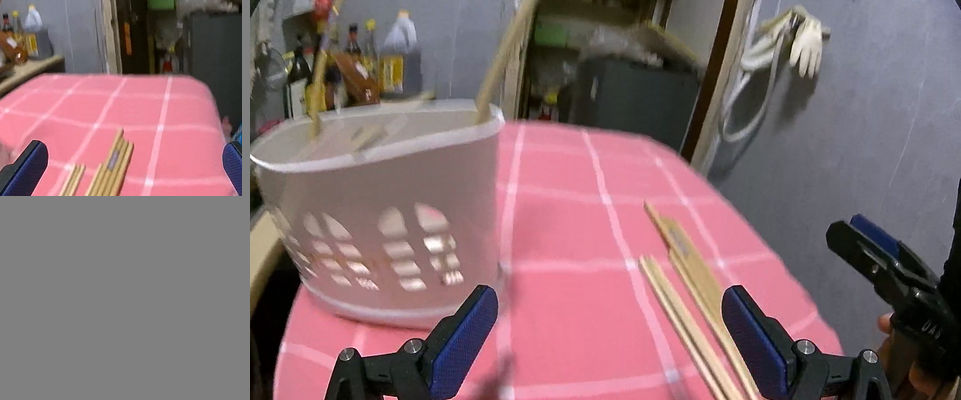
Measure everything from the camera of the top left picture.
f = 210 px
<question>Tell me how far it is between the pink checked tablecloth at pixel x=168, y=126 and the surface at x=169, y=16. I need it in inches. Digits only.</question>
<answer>71.3</answer>
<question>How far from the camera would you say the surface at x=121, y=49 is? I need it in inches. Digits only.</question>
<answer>36.4</answer>
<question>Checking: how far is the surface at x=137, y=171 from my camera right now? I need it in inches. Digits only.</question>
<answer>9.9</answer>
